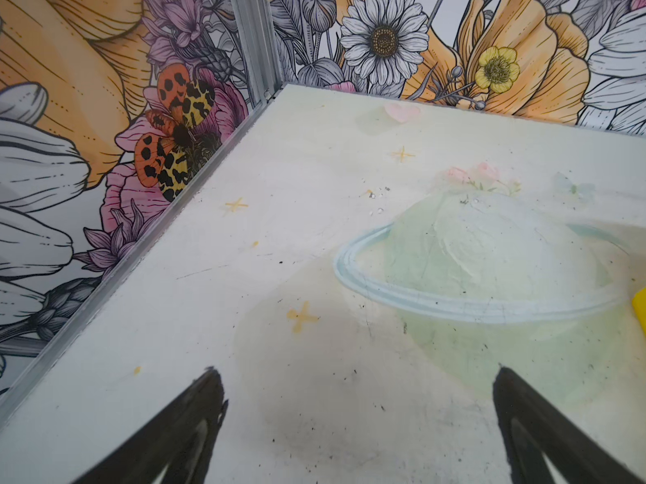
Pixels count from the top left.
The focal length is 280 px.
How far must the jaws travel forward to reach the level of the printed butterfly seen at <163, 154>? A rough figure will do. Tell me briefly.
Still 0.26 metres.
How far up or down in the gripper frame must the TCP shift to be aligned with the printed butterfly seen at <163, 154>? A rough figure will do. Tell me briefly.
0.02 metres up relative to the gripper axis.
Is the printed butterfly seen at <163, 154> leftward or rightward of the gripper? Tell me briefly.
Left!
